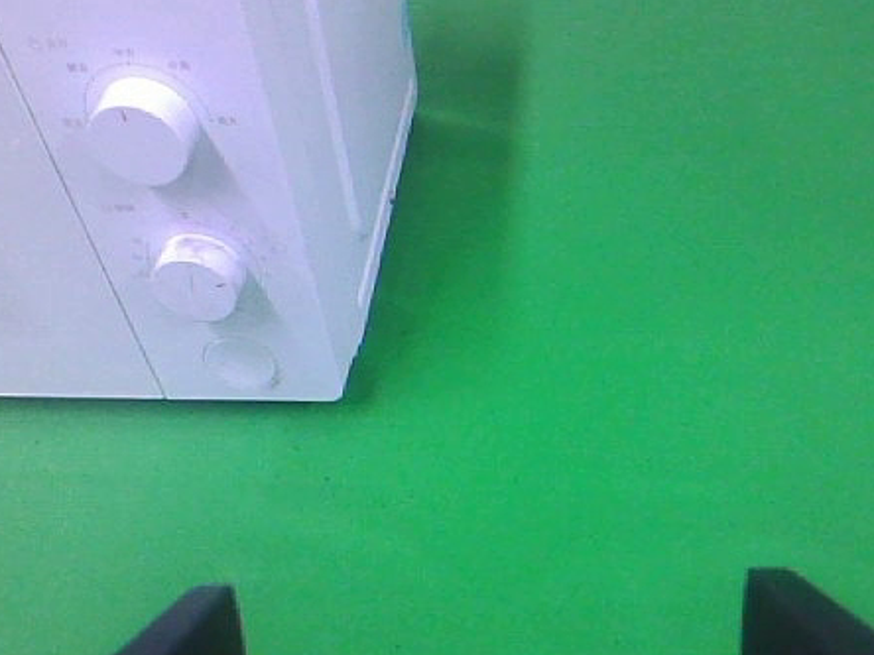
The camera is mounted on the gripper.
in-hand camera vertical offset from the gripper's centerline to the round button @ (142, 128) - 0.032 metres up
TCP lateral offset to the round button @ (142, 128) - 0.116 metres to the left
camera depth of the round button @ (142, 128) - 0.362 metres
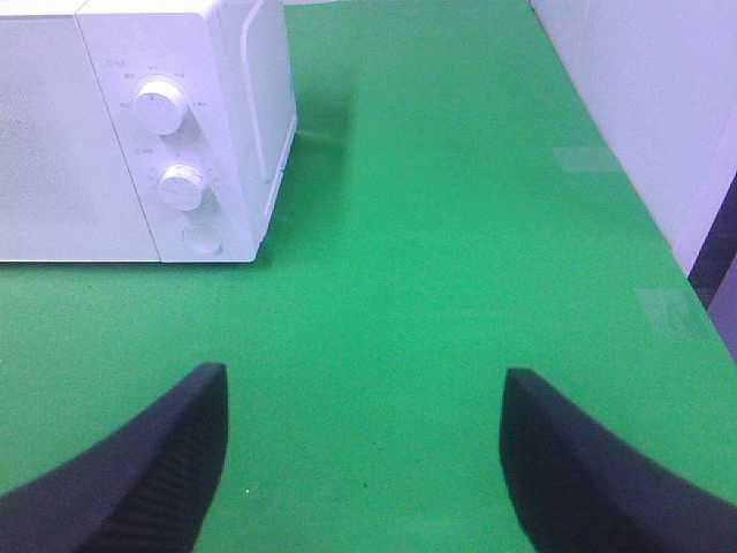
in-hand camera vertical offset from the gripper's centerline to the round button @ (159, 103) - 0.024 metres up
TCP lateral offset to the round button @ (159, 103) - 0.149 metres to the left
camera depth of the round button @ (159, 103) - 0.434 metres
